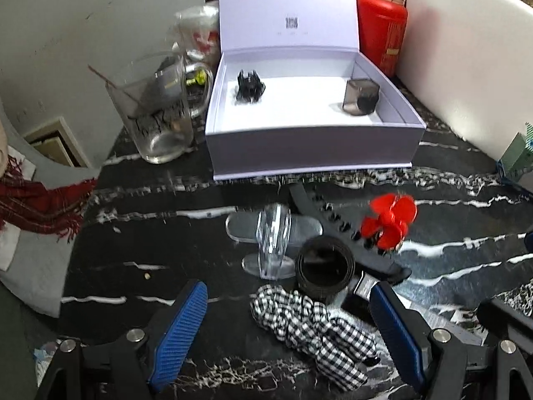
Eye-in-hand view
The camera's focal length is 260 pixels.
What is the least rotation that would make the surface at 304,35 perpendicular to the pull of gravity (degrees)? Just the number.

63

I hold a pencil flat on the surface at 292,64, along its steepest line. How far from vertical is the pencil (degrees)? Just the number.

4

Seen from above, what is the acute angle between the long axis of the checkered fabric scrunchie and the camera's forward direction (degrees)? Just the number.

44

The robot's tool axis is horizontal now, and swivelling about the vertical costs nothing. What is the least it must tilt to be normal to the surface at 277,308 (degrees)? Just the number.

70

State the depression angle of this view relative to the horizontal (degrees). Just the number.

52

